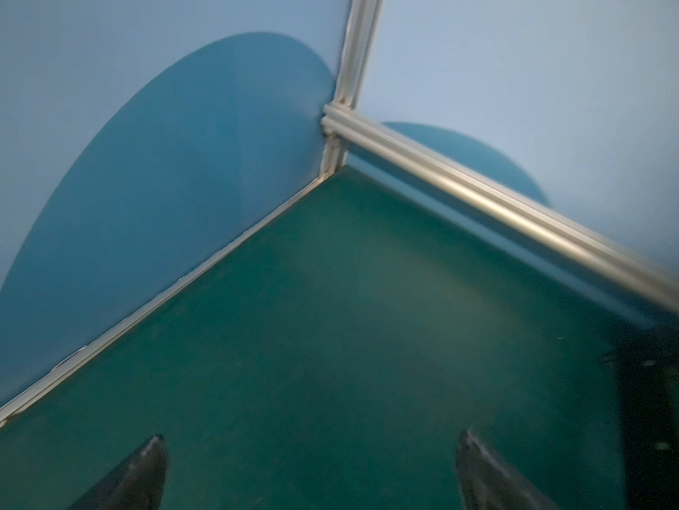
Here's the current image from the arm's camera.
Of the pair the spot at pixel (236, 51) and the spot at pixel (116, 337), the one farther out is the spot at pixel (236, 51).
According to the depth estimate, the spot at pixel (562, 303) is 453 mm from the camera.
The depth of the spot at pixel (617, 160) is 394 mm.
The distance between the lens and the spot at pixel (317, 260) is 390 mm.
